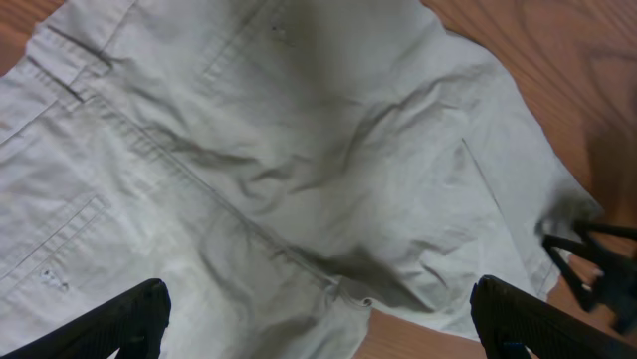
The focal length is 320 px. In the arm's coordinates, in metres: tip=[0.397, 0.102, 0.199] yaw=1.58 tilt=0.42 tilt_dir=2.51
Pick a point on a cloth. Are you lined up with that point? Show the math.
Cloth: pixel (282, 154)
Spot straight below the gripper: (260, 188)
Error right in the picture ~ 0.020 m
Error up in the picture ~ 0.031 m
Picture right, in the arm's axes = (cos(yaw), sin(yaw)) = (cos(1.58), sin(1.58)) = (-0.009, 1.000)
Picture up, in the arm's axes = (-sin(yaw), cos(yaw)) = (-1.000, -0.009)
Move = error right * picture right + error up * picture up = 0.020 * (-0.009, 1.000) + 0.031 * (-1.000, -0.009) = (-0.031, 0.020) m
Goal = tip + move = (0.397, 0.102) + (-0.031, 0.020) = (0.366, 0.122) m
Length of the move = sqrt((-0.031)**2 + 0.020**2) = 0.037 m
Lined up (within 0.02 m)? 0.037 >= 0.02, so no
